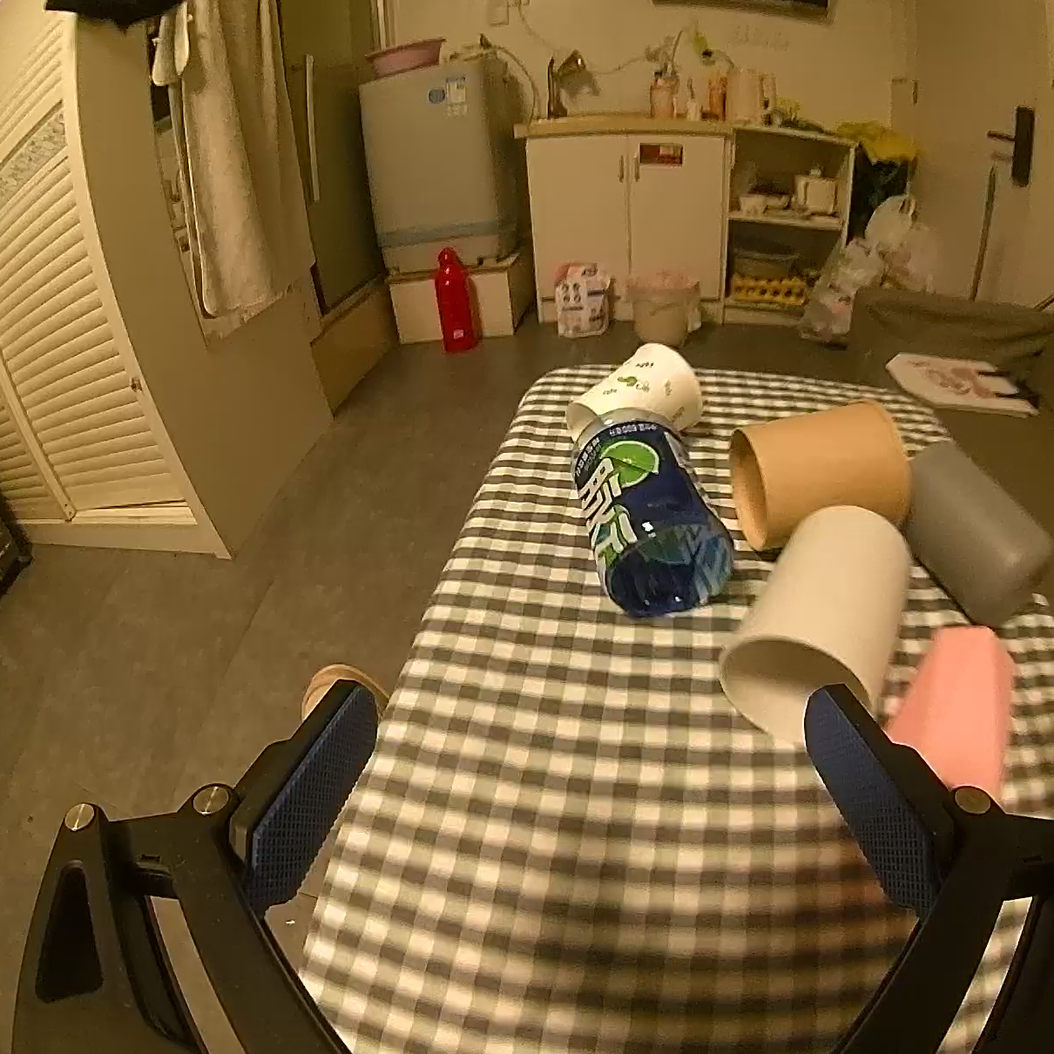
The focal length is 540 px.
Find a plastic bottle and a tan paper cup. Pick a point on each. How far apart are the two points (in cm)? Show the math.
Plastic bottle: pixel (664, 555), depth ~ 24.8 cm
Tan paper cup: pixel (838, 456), depth ~ 26.3 cm
Offset across the image ~ 11.1 cm
Depth offset = 26.3 - 24.8 = 1.5 cm
Total distance = sqrt(offset across the image**2 + depth offset**2) = sqrt(11.1**2 + 1.5**2) = 11.2 cm
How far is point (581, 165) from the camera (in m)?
1.542
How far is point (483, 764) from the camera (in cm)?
22.0
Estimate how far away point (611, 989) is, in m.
0.145
